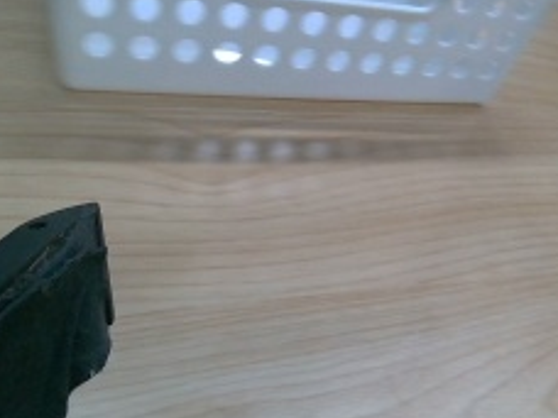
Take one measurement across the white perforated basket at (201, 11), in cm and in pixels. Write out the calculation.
True span ≈ 19.0 cm
Edges: (52, 12), (546, 12)
Apparent span = 546 - 52 = 494 px
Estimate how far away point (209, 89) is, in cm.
20.9
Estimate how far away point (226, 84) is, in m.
0.209
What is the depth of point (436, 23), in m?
0.211
